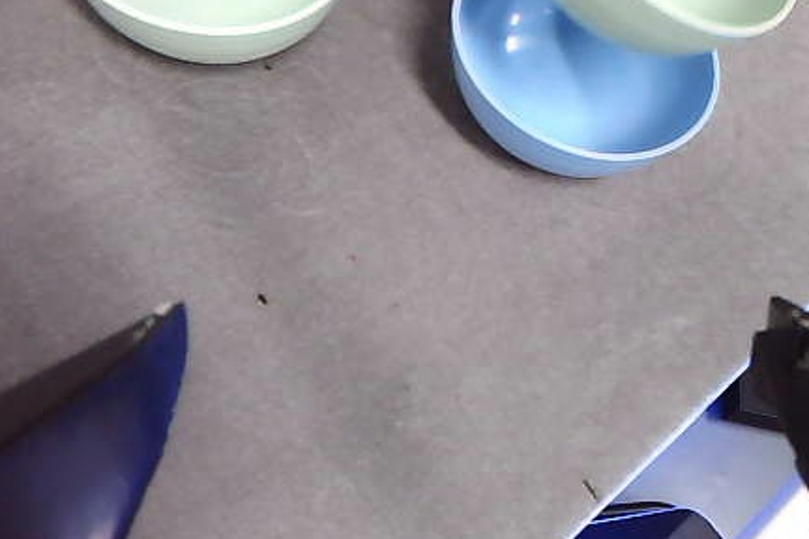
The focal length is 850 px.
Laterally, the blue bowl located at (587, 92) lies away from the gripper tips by 0.059 m right.
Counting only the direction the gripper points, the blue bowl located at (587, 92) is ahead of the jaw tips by 0.323 m.
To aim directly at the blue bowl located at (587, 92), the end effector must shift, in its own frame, down.
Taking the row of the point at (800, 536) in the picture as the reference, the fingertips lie above it.
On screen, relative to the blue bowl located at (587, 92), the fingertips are lower.
